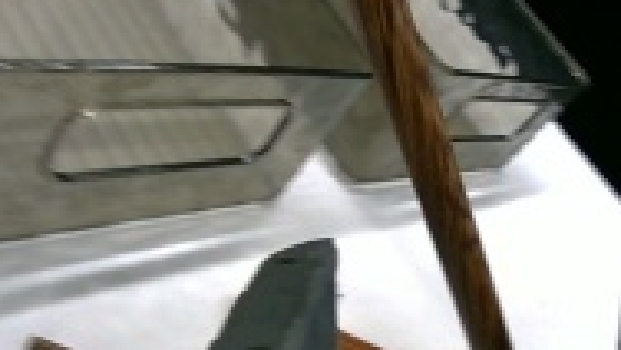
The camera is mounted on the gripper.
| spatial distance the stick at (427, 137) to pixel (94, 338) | 0.17 meters |
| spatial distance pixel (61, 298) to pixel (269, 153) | 0.09 meters |
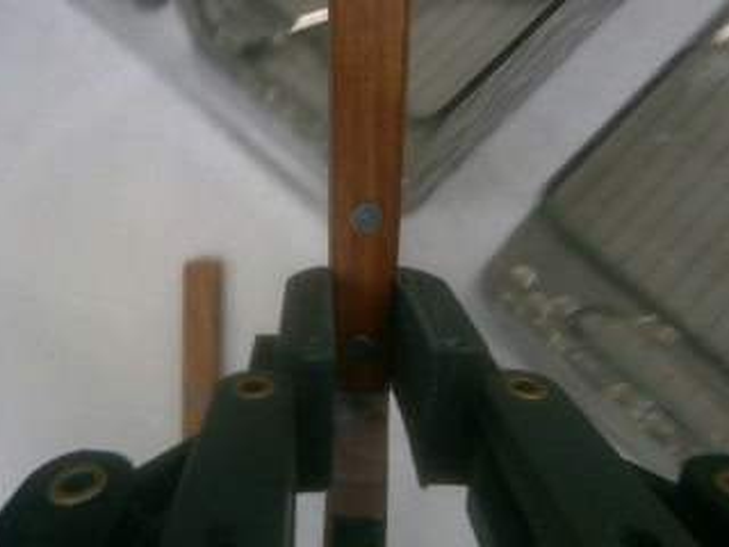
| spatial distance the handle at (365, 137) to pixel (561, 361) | 0.16 meters |
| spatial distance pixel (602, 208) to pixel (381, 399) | 0.18 meters |
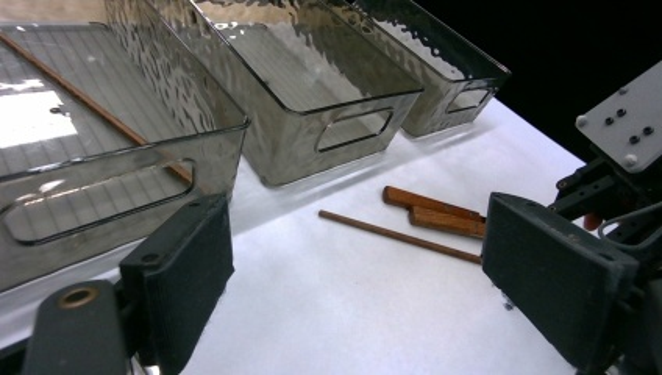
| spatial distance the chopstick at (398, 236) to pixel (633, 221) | 0.15 meters |
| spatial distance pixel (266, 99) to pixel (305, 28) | 0.22 meters |
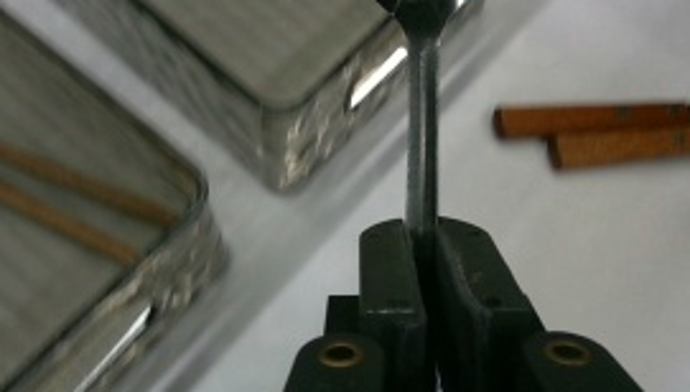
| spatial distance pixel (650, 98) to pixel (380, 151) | 0.14 meters |
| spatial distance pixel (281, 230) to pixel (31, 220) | 0.10 meters |
